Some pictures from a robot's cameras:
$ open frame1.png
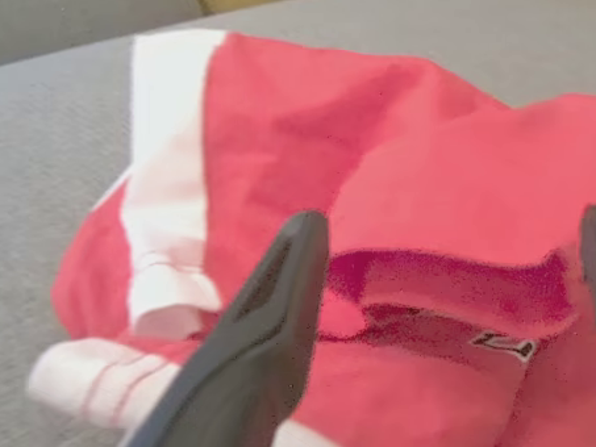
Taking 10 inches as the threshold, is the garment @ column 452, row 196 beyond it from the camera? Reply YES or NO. NO
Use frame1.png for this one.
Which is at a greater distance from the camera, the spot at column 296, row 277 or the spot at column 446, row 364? spot at column 446, row 364
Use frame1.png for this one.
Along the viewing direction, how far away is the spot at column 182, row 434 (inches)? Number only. 2.8
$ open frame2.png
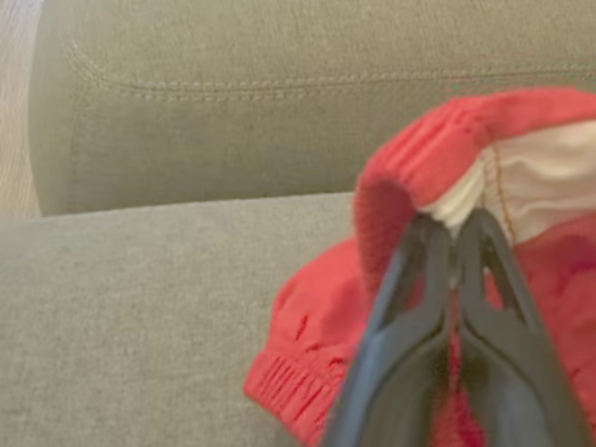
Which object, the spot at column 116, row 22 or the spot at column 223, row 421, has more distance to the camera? spot at column 116, row 22
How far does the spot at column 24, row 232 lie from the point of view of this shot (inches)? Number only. 10.8
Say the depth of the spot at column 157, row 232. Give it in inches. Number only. 10.7
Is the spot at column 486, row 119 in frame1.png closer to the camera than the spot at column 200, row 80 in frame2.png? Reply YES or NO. YES
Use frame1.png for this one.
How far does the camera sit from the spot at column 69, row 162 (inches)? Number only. 11.2
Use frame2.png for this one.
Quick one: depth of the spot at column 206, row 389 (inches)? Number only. 8.5
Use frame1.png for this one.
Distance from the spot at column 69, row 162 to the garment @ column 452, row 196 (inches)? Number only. 7.4
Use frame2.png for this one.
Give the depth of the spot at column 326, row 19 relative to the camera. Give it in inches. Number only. 15.6
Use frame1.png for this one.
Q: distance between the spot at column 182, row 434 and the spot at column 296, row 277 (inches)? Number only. 1.1
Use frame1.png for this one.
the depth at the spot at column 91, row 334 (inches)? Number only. 7.3
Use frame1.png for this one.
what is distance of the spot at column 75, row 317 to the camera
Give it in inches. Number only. 7.6
